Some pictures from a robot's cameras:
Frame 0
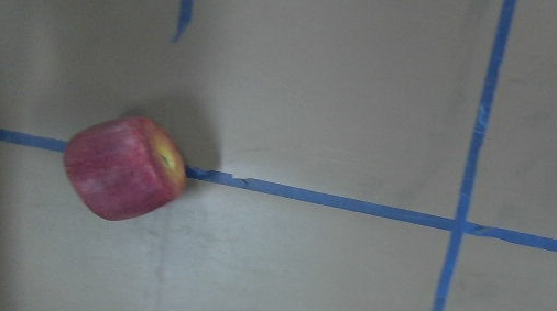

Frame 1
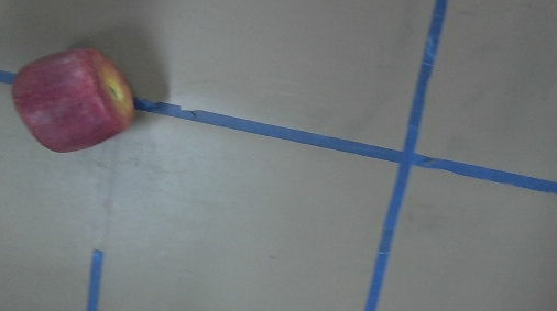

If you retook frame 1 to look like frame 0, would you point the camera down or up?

up

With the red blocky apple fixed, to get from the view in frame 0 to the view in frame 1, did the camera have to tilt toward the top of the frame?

no

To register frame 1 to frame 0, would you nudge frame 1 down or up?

down

